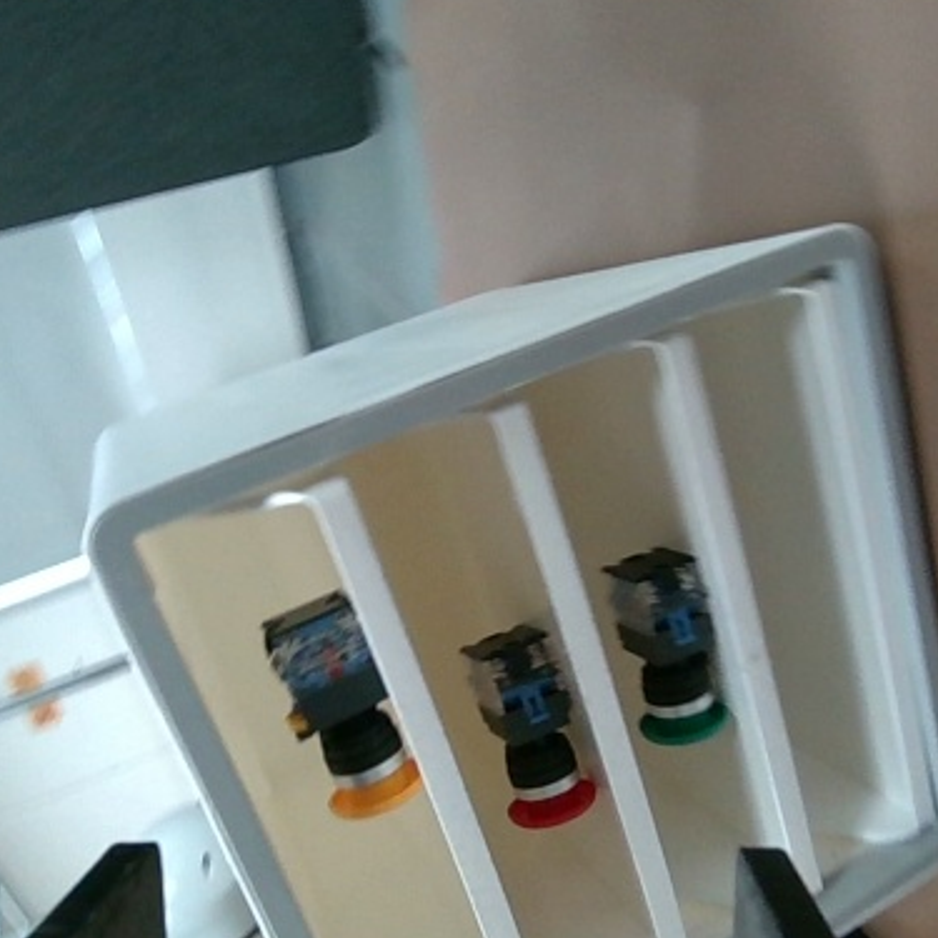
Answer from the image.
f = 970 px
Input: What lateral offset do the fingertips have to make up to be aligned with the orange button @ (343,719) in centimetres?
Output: 4.9 cm left
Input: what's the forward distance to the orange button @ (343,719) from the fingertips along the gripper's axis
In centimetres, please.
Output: 18.1 cm
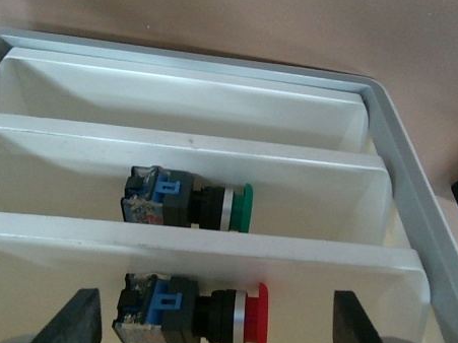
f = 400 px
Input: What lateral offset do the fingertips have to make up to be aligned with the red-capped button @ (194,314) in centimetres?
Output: 1.4 cm left
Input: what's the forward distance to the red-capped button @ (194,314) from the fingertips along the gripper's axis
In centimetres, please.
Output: 3.5 cm
